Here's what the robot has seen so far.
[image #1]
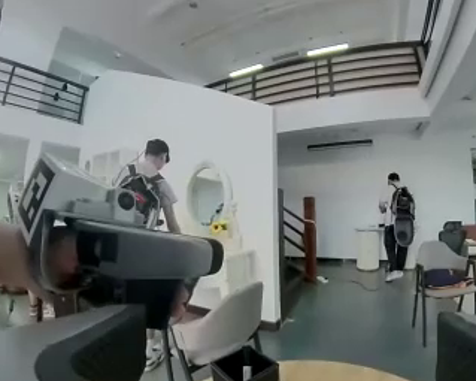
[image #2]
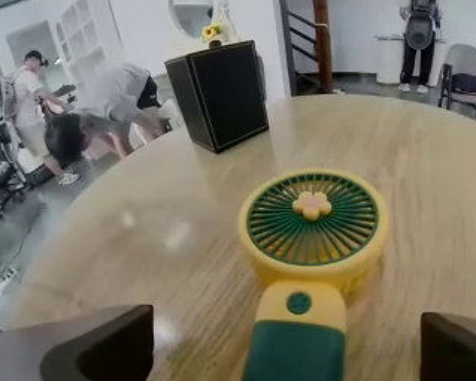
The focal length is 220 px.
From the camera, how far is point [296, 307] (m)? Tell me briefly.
About 0.09 m.
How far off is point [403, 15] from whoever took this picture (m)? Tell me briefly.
Point [403, 15] sits about 2.01 m away.
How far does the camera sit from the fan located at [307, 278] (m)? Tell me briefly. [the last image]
Its depth is about 0.10 m.
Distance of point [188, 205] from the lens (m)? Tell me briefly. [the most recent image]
Maybe 0.21 m.
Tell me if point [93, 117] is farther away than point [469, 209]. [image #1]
yes
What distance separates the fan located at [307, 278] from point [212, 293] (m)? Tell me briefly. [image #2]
Around 0.06 m.
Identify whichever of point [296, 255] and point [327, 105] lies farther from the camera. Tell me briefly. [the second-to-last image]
Point [296, 255], by depth.
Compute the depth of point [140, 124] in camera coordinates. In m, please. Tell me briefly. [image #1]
About 3.10 m from the camera.
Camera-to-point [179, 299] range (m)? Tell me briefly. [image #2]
I'd say 0.13 m.
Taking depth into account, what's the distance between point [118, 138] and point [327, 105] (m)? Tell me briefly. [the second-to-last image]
Approximately 3.23 m.
